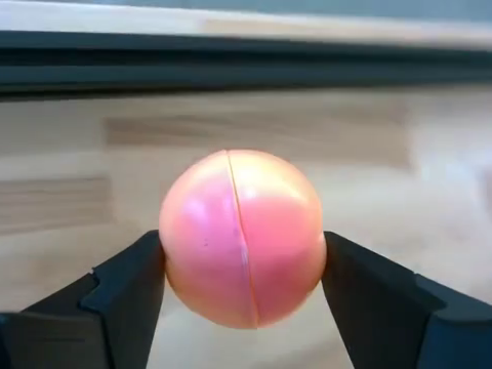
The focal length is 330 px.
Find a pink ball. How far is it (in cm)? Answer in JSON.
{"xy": [243, 236], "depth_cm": 8.5}
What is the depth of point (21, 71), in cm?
12.5
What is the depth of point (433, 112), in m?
0.210
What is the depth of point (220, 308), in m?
0.093
